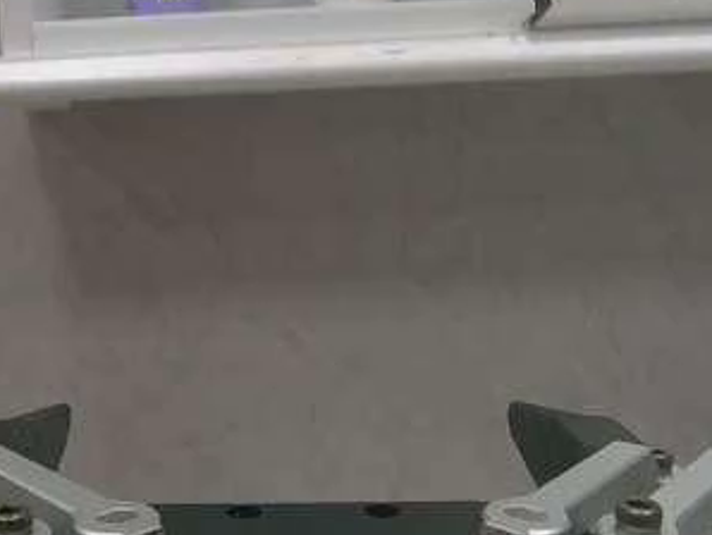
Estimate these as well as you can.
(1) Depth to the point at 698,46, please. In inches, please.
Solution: 18.4 in
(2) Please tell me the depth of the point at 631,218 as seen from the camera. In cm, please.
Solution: 59.8 cm
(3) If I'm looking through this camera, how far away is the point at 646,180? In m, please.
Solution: 0.595 m
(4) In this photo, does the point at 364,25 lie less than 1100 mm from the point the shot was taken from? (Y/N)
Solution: Y
